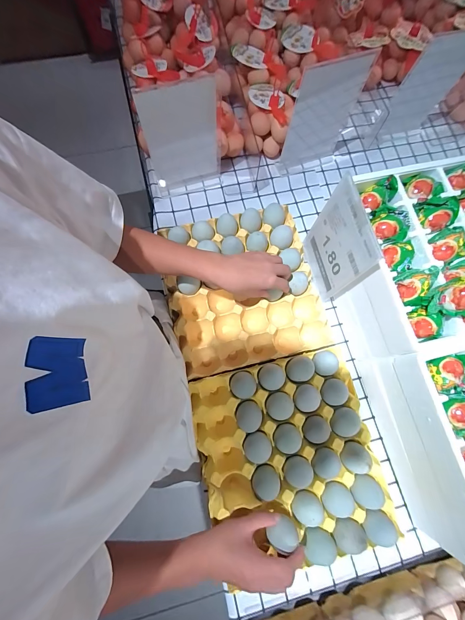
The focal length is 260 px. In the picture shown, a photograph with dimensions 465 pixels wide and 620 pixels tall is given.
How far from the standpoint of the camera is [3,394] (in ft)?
0.528

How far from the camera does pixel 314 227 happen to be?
54.7 cm

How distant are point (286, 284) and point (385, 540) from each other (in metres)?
0.405

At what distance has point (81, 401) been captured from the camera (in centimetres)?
20.7

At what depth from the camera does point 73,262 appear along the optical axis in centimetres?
22.5

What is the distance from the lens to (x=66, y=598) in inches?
8.34

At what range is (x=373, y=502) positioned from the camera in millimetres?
396

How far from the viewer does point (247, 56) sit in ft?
2.008

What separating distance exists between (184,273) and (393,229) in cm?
34.3

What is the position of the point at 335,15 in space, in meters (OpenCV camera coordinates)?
(0.269, -0.769, 0.692)

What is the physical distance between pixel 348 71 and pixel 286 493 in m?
1.046

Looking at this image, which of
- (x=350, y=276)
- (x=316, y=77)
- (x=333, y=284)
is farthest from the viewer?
(x=316, y=77)

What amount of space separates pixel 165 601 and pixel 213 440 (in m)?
1.339

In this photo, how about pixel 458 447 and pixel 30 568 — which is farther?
pixel 458 447

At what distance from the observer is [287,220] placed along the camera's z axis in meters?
0.530

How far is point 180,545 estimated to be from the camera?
343mm

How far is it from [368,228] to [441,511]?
0.441 m

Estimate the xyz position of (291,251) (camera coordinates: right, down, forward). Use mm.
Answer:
(112, -112, 500)

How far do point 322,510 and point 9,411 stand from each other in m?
0.429

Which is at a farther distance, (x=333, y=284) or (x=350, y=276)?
(x=333, y=284)

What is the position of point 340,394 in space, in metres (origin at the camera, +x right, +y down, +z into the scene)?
(0.174, 0.136, 0.425)

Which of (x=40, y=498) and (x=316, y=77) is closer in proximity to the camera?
(x=40, y=498)

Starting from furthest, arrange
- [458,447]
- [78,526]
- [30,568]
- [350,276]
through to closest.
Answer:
[350,276] → [458,447] → [78,526] → [30,568]
